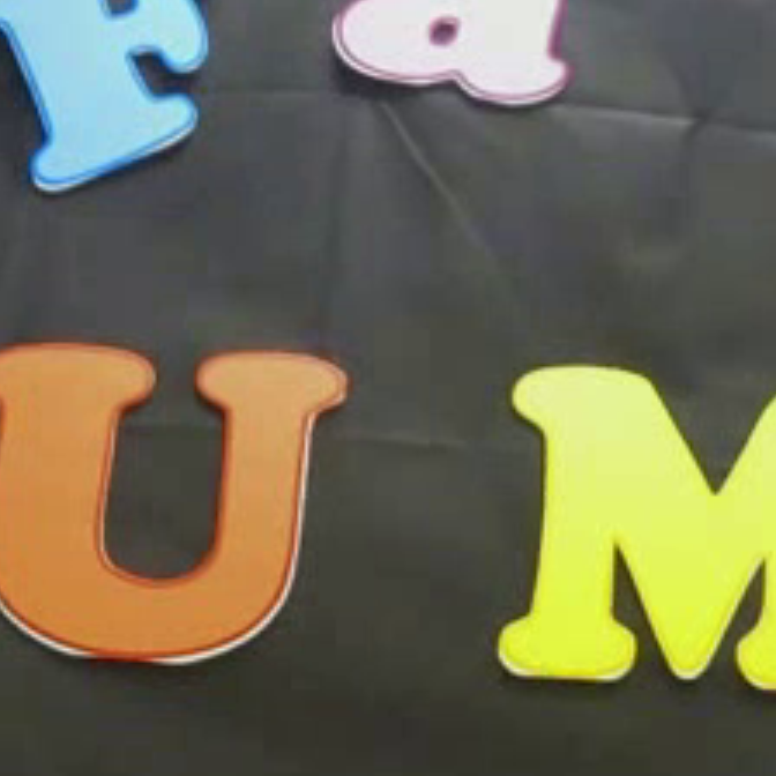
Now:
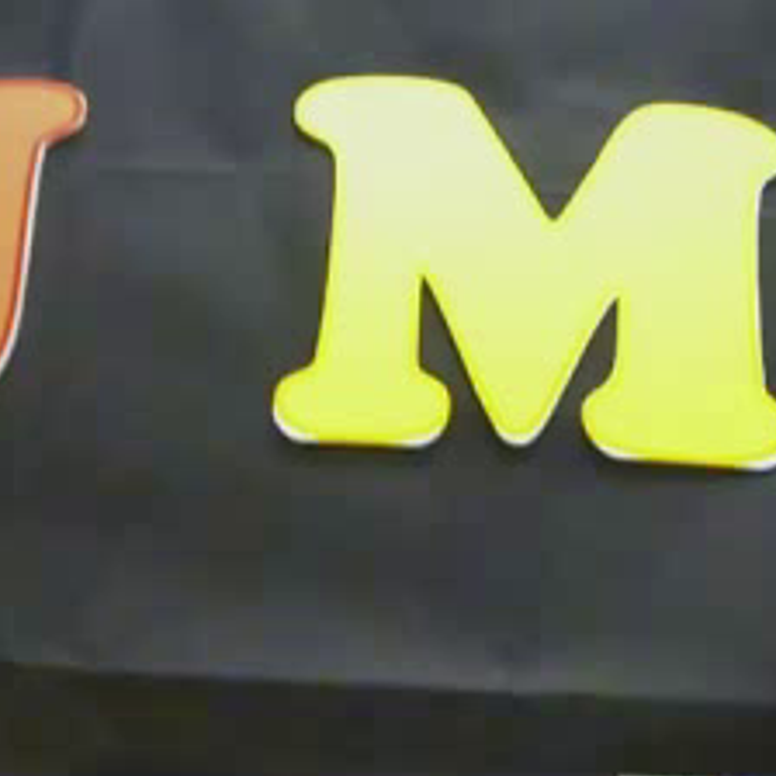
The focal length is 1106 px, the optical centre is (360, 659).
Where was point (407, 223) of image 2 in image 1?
[602, 497]
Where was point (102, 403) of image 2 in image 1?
[360, 639]
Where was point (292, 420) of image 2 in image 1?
[513, 659]
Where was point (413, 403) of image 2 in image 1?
[607, 646]
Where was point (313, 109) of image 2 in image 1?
[528, 394]
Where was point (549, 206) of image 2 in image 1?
[712, 481]
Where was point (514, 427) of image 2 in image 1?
[684, 665]
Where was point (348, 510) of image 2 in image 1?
[555, 728]
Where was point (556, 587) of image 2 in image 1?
out of view
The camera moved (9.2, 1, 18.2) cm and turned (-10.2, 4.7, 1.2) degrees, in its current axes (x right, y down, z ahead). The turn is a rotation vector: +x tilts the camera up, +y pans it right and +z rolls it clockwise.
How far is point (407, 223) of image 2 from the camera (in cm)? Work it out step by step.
In image 1: (602, 497)
Lens distortion: too large to triangulate
Depth ≈ 65.4 cm
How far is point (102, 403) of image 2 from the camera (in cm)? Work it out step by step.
In image 1: (360, 639)
Lens distortion: too large to triangulate
Depth ≈ 65.8 cm
